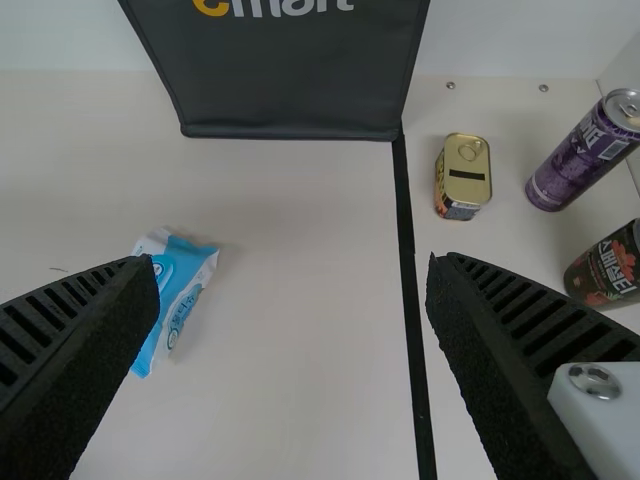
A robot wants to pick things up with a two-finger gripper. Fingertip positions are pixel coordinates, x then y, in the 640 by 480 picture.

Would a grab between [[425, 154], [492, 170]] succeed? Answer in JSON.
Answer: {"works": true}

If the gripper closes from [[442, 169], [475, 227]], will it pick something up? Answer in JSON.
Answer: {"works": false, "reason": "finger_hits_object"}

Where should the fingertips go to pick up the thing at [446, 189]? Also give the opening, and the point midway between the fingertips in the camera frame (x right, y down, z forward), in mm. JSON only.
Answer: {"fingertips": [[428, 168], [489, 206]], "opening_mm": 89, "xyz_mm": [172, -66, 492]}

